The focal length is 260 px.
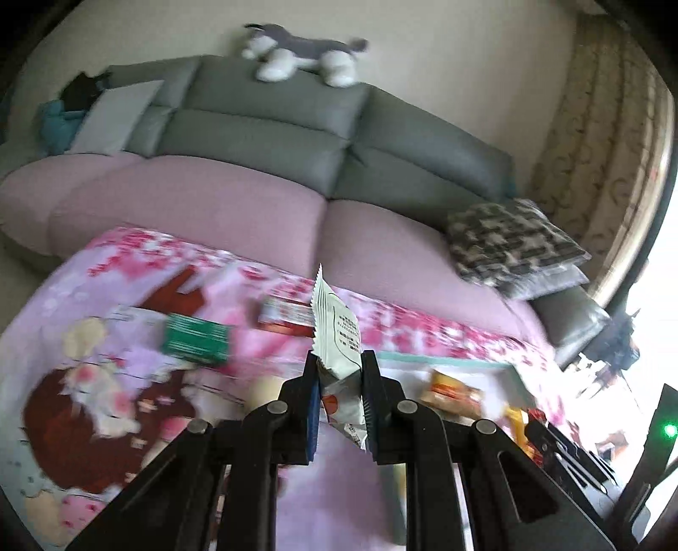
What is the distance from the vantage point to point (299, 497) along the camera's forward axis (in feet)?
0.581

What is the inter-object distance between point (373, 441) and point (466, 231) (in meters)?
0.751

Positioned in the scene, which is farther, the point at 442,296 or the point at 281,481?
the point at 442,296

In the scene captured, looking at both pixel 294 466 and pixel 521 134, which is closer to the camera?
pixel 294 466

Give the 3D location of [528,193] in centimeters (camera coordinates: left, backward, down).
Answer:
(-117.3, -120.4, -60.9)

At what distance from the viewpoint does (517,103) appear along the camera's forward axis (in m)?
0.928

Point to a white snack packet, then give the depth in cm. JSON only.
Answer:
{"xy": [337, 335], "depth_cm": 11.4}

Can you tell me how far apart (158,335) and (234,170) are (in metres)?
0.704

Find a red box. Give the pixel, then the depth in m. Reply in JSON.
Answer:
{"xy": [288, 316], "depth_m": 0.320}

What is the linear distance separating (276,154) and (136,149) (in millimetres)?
650

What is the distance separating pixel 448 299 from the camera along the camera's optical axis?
538 mm

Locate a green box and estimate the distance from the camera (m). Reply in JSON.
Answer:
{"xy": [195, 339], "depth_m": 0.238}

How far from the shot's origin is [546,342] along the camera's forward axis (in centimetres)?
61.2

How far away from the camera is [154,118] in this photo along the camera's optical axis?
0.721 m

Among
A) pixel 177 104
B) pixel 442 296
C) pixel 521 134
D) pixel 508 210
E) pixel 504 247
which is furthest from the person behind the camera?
pixel 521 134

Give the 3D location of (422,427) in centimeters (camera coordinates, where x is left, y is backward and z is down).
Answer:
(-2.5, -6.6, 4.0)

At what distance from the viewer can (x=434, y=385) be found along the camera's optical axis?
292 millimetres

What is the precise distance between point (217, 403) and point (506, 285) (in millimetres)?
743

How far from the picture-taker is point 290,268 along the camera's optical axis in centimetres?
48.4

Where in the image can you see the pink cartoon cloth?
[85,382]

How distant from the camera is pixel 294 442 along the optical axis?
0.220ft
